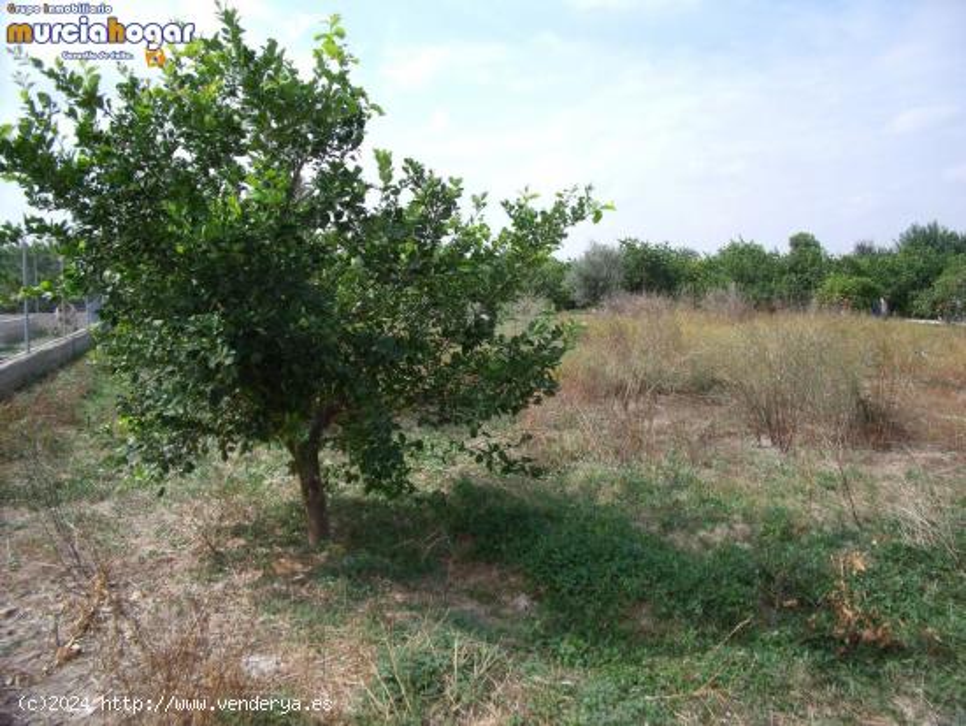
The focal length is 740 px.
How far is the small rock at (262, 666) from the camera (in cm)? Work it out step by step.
Endpoints: (242, 665), (281, 665)
Real size ≈ 15.5 cm
Size in the image = 281 - 242 = 39 px
Depth = focal length × real size / size in the image = 740 × 15.5 / 39 = 294.1 cm
